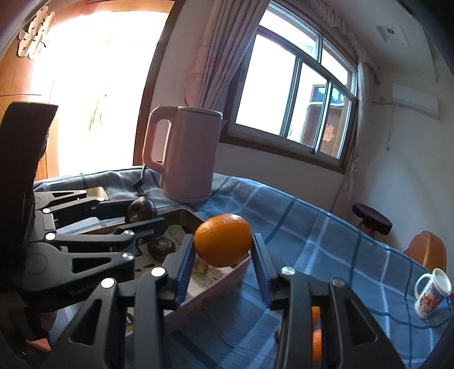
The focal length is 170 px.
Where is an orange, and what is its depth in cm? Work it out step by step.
Location: (223, 238)
Opposite edges: (202, 259), (243, 218)
Apparent size = sqrt((243 - 202)^2 + (259 - 218)^2) = 58 px
Real size ≈ 3.7 cm
Distance from the camera = focal length * real size / apparent size = 170 * 3.7 / 58 = 10.8 cm
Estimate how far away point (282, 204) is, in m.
0.419
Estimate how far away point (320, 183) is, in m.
1.789
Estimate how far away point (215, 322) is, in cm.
15.6
